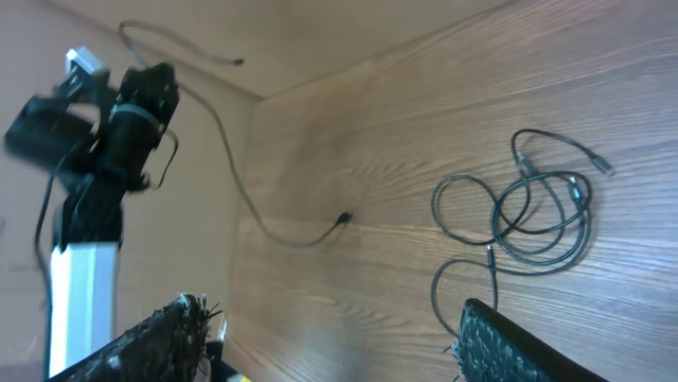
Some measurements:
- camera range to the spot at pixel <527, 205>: 47.3 cm
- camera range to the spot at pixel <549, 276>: 45.5 cm
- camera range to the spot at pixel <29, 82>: 75.0 cm
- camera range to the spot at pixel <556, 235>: 45.6 cm
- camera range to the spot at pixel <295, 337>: 79.7 cm
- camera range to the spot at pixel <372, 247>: 67.9 cm
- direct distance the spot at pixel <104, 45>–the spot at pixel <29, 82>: 18.4 cm
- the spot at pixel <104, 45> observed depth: 84.4 cm
